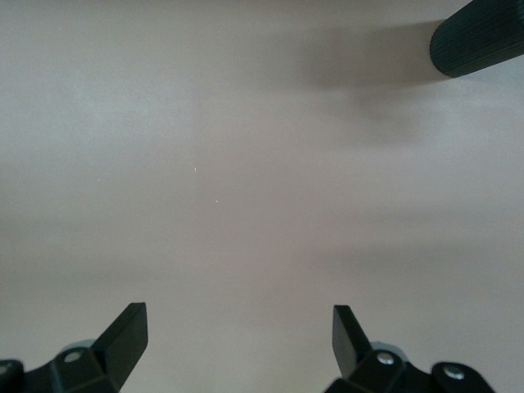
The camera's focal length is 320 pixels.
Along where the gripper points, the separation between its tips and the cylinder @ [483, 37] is 24.6 cm.
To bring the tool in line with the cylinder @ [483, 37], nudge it right.
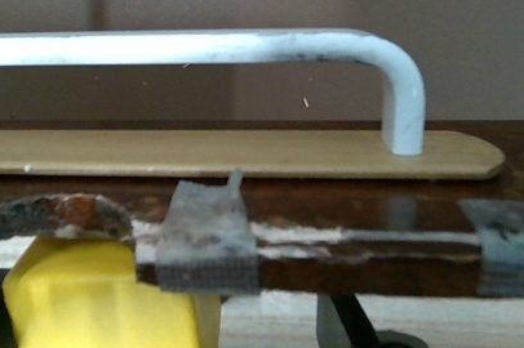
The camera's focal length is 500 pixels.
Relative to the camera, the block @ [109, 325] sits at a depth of 12.8 cm.
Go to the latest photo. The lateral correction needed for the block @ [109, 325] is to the left.
